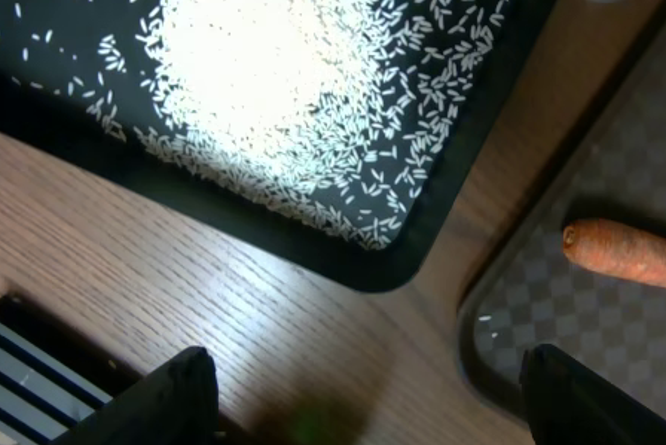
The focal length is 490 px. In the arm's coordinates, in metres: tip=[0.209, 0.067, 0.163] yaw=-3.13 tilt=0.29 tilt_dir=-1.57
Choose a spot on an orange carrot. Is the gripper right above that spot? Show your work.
Orange carrot: at (607, 246)
Going straight down, the gripper lands at: (362, 209)
Offset right in the picture: about 0.123 m
Offset up in the picture: about -0.012 m
Picture right, in the arm's axes = (cos(yaw), sin(yaw)) = (cos(-3.13), sin(-3.13)) = (-1.000, -0.012)
Picture up, in the arm's axes = (-sin(yaw), cos(yaw)) = (0.012, -1.000)
Move = offset right * picture right + offset up * picture up = 0.123 * (-1.000, -0.012) + (-0.012) * (0.012, -1.000) = (-0.123, 0.011) m
Target = tip + move = (0.209, 0.067) + (-0.123, 0.011) = (0.086, 0.078) m
Length of the move = sqrt((-0.123)^2 + 0.011^2) = 0.123 m
Lined up (within 0.02 m)? 0.123 >= 0.02, so no
